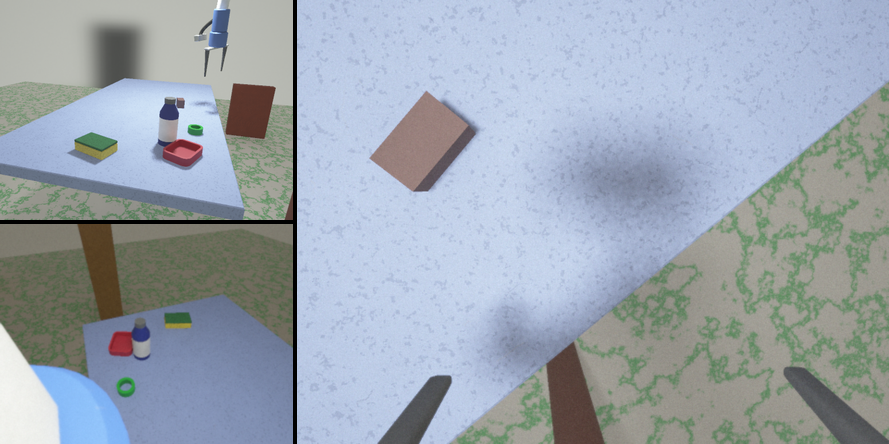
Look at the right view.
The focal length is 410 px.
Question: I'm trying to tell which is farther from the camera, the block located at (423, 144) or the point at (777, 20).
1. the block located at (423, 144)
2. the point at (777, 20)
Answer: 2. the point at (777, 20)

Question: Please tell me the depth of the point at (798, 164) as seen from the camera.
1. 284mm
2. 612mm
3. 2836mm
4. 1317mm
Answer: 4. 1317mm

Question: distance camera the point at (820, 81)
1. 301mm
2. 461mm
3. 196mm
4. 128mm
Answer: 1. 301mm

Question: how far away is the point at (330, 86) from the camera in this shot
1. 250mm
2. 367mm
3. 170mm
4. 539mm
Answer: 1. 250mm

